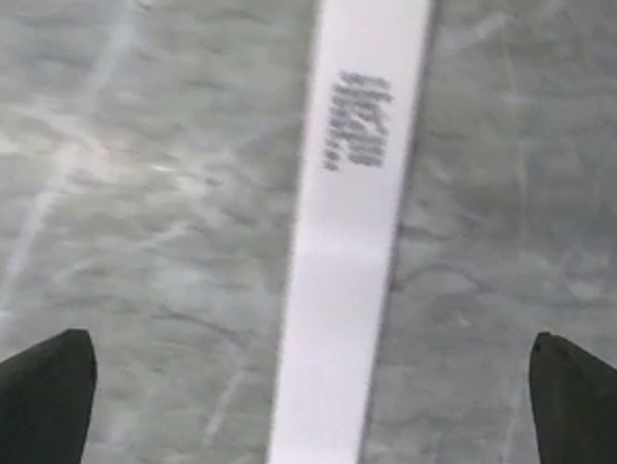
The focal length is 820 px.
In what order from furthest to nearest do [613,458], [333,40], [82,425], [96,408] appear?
[96,408], [333,40], [82,425], [613,458]

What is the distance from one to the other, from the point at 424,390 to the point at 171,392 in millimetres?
80

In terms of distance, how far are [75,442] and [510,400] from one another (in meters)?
0.150

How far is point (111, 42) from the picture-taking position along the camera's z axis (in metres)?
0.225

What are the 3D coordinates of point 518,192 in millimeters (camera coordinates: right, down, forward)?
(59, -11, 228)

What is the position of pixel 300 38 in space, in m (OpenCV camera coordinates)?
(-0.002, -0.052, 0.220)

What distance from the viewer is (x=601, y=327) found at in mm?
238

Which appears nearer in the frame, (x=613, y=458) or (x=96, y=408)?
(x=613, y=458)

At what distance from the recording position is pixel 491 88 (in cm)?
21.9

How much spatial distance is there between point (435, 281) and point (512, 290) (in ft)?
0.074

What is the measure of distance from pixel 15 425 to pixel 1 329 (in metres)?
0.153

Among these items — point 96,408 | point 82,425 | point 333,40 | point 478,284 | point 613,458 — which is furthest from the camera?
point 96,408

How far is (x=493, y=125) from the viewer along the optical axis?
0.730 ft

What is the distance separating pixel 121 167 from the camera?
237mm

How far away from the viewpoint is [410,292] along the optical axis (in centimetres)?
24.0

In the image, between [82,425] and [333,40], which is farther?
[333,40]

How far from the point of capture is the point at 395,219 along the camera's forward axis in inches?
9.10

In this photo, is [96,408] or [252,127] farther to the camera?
[96,408]

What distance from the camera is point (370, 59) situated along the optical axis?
21.8cm

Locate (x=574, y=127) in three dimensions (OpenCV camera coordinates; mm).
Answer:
(72, -28, 221)

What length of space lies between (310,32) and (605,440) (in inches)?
5.73

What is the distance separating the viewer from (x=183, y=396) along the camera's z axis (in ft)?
0.850

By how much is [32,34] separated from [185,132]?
4.9 centimetres
